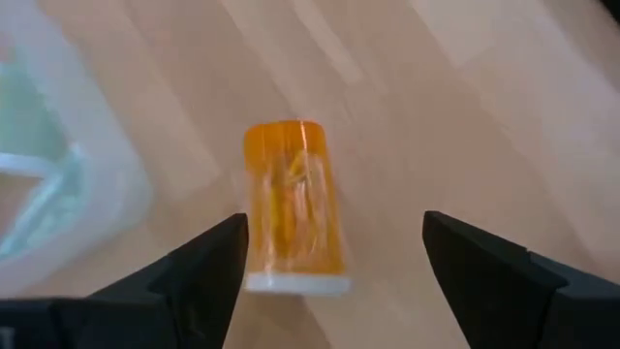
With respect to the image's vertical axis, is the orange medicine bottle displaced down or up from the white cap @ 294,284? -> Up
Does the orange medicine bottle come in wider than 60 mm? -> No
